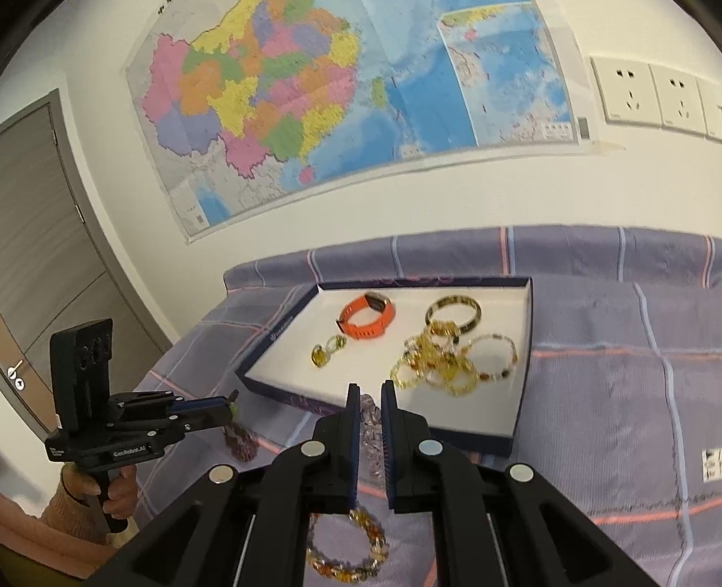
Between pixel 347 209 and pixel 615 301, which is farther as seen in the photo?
pixel 347 209

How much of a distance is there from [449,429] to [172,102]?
2.602 ft

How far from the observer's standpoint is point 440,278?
0.33 meters

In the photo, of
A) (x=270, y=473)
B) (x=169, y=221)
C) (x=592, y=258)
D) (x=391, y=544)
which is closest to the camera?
(x=270, y=473)

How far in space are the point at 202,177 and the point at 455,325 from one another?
622mm

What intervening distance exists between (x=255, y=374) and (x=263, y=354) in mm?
28

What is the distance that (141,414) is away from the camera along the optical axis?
19.4 cm

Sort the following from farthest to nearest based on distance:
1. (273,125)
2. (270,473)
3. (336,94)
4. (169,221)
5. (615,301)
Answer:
(169,221) > (273,125) > (336,94) > (615,301) > (270,473)

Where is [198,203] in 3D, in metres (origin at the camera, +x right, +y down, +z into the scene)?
(-0.407, -0.232, 0.636)

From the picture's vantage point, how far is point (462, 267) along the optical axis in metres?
0.40

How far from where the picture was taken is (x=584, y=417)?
0.16 meters

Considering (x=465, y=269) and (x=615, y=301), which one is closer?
(x=615, y=301)

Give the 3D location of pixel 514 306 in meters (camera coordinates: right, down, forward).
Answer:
(0.164, 0.011, 0.286)

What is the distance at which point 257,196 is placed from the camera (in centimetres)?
53.7

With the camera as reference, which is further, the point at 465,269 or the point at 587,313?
the point at 465,269

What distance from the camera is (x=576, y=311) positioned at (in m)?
0.24

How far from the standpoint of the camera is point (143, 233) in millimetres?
890

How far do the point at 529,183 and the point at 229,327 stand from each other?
0.51 metres

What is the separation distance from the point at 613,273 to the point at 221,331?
0.62 metres

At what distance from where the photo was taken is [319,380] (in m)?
0.30

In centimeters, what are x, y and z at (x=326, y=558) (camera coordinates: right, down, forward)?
(-2.5, 17.9, 13.9)

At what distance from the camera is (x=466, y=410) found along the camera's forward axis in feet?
0.69

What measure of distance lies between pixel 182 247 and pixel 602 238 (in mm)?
1002
